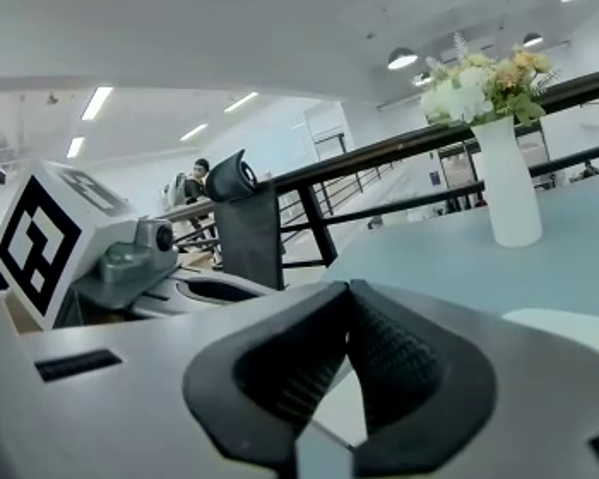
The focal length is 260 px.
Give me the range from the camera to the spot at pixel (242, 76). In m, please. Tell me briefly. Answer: The estimated depth of the spot at pixel (242, 76) from the camera is 2.784 m.
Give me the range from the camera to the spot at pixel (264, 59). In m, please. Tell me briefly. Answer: The estimated depth of the spot at pixel (264, 59) from the camera is 2.852 m.
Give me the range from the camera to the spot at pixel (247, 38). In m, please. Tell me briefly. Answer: The estimated depth of the spot at pixel (247, 38) from the camera is 2.492 m.
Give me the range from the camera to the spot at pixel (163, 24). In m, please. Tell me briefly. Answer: The estimated depth of the spot at pixel (163, 24) from the camera is 1.832 m.
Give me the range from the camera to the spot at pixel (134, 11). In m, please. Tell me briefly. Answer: The estimated depth of the spot at pixel (134, 11) from the camera is 1.584 m.
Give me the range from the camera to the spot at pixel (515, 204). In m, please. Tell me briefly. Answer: The estimated depth of the spot at pixel (515, 204) from the camera is 0.353 m.
